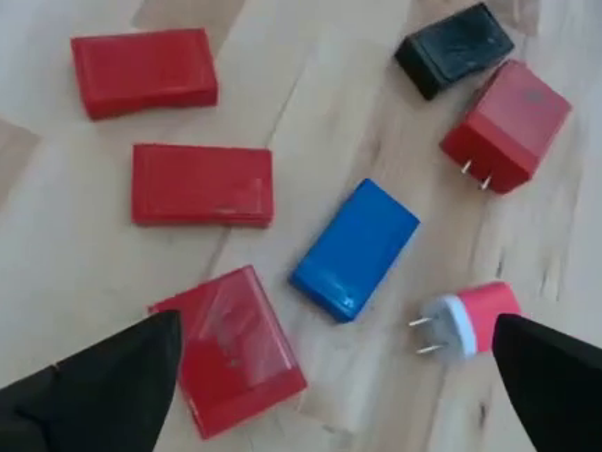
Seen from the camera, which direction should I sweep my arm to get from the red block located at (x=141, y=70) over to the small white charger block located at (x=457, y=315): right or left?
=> Right
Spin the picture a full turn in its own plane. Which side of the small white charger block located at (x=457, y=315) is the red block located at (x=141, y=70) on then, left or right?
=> Left
